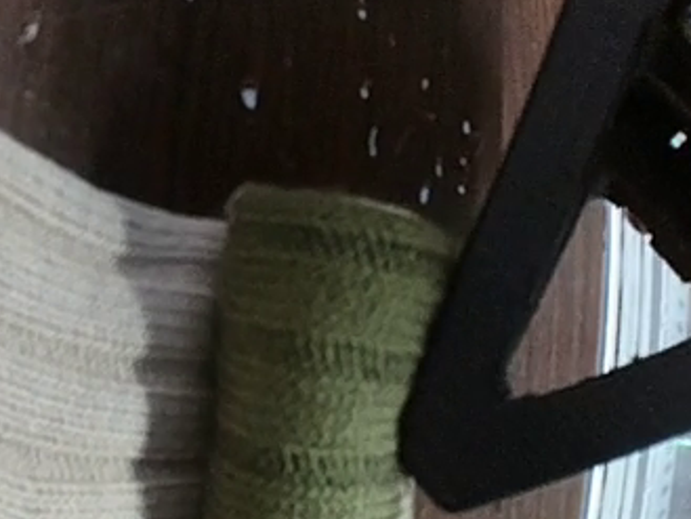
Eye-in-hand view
From where this photo was taken, how far away is the surface at <612, 101>?
75 mm

If I drew a straight line from the surface at <108, 452> to the surface at <353, 389>, how long would it be?
29 mm

Could you estimate how far the surface at <160, 408> is from the camera?
82 mm

Tell me the distance from the viewpoint to the surface at <658, 55>.
83 mm

how far away is the surface at <108, 452> from the camera in this shot
75 mm

